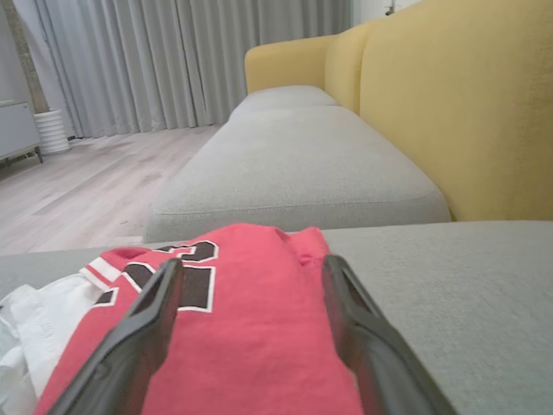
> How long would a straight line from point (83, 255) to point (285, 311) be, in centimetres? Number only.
31.5
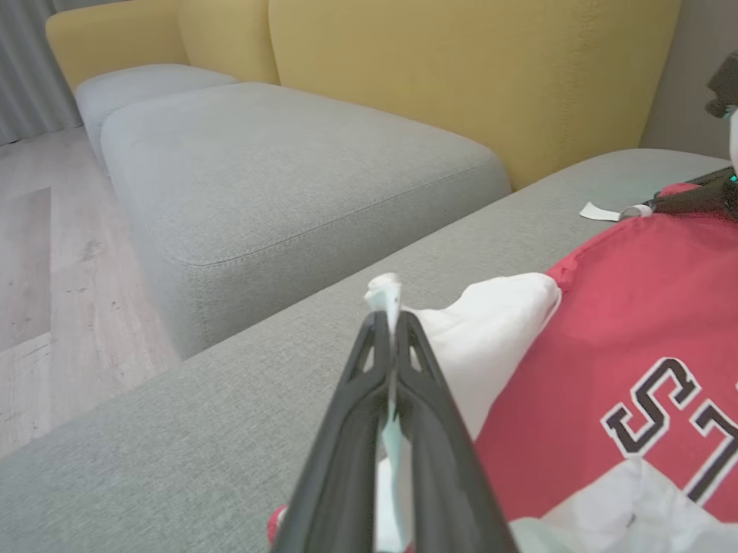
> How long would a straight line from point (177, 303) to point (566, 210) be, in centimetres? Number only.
43.4
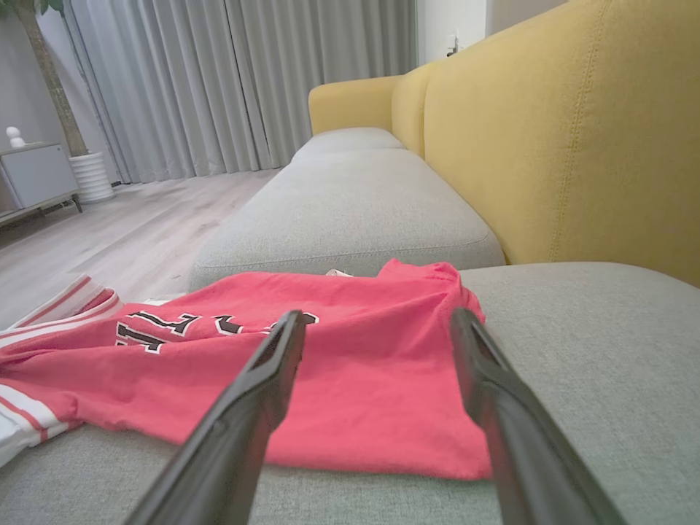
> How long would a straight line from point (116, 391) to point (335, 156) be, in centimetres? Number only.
122.1
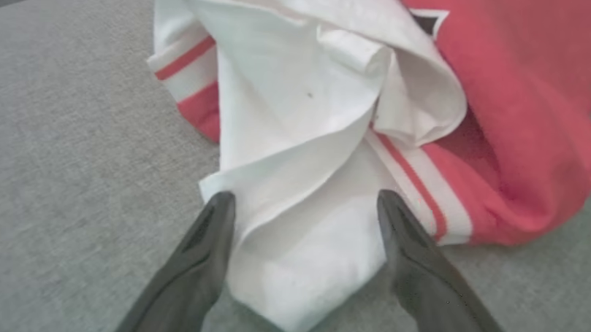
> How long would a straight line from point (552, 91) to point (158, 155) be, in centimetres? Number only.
14.8
